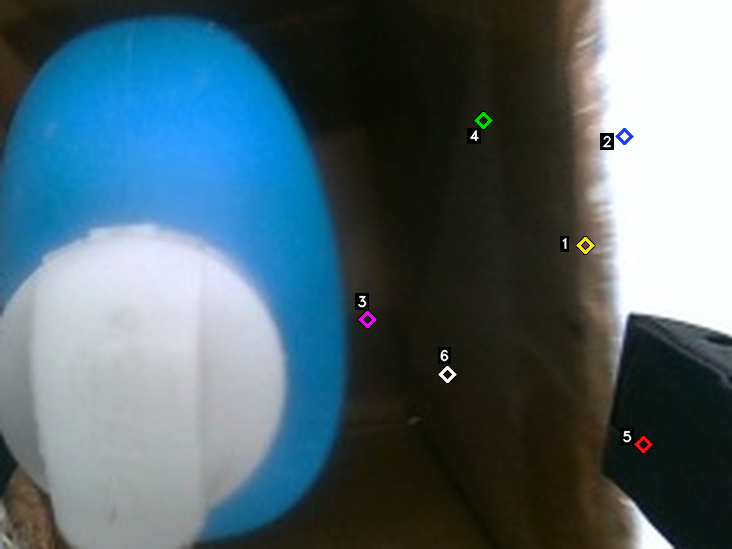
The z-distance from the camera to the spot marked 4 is 0.147 m.
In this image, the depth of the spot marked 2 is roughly 0.285 m.
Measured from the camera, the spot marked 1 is 0.113 m away.
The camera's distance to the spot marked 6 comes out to 0.199 m.
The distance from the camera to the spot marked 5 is 0.093 m.
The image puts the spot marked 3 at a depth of 0.272 m.
